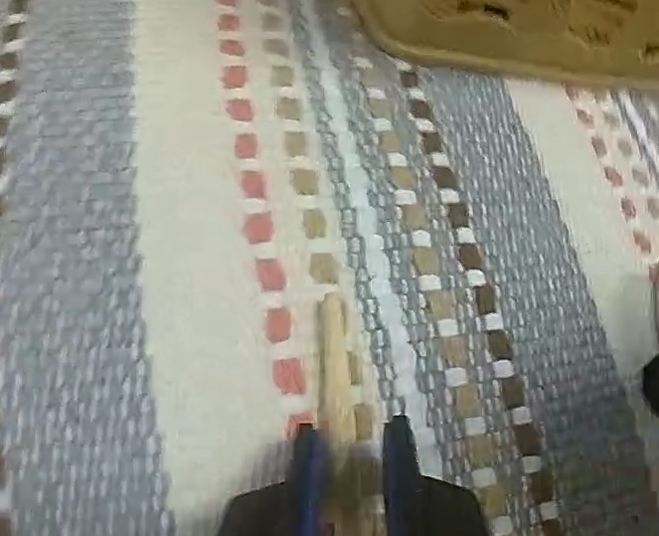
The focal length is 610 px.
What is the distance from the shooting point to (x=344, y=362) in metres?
0.141

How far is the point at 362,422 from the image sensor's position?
0.135 meters

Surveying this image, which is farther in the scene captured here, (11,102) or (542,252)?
(542,252)

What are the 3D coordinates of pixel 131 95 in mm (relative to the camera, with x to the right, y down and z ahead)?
(-55, -48, 161)

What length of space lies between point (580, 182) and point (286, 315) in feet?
0.363

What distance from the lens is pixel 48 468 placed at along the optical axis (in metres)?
0.114

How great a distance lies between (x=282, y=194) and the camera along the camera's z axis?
15.8 centimetres

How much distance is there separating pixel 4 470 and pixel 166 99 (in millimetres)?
106

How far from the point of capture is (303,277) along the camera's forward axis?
14.8 centimetres

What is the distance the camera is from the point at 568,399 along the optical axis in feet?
0.494

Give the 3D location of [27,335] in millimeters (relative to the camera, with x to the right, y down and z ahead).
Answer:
(-68, 15, 125)

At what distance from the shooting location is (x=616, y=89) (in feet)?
0.716

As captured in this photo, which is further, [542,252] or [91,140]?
[542,252]

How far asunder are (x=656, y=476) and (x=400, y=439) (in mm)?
88

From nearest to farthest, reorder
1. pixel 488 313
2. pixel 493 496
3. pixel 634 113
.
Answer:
pixel 493 496 → pixel 488 313 → pixel 634 113

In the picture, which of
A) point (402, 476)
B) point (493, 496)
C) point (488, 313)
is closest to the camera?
point (402, 476)

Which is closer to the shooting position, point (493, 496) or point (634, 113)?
point (493, 496)

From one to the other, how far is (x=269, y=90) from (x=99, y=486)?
116 millimetres

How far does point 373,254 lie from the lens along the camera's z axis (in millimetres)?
156

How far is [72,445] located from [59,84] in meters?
0.100

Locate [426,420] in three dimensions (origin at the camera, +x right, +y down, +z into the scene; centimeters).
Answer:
(2.3, 3.5, 13.9)

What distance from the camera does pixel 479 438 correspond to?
13.9cm

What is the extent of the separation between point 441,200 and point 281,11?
0.084m
